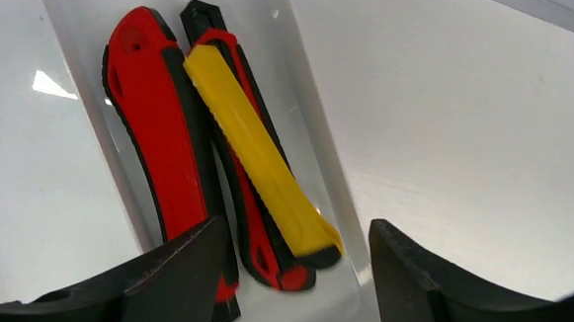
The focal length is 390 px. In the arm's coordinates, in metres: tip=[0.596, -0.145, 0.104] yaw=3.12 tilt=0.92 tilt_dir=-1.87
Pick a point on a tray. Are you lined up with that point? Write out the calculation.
Tray: at (301, 126)
Spot straight below the gripper: (274, 217)
Offset right in the picture ≈ 0.022 m
Offset up in the picture ≈ 0.047 m
Picture right, in the arm's axes = (cos(yaw), sin(yaw)) = (cos(3.12), sin(3.12)) = (-1.000, 0.022)
Picture up, in the arm's axes = (-sin(yaw), cos(yaw)) = (-0.022, -1.000)
Move = offset right * picture right + offset up * picture up = 0.022 * (-1.000, 0.022) + 0.047 * (-0.022, -1.000) = (-0.023, -0.047) m
Goal = tip + move = (0.596, -0.145) + (-0.023, -0.047) = (0.573, -0.192) m
Length of the move = sqrt((-0.023)^2 + (-0.047)^2) = 0.052 m
Lined up (within 0.02 m)? 0.052 >= 0.02, so no
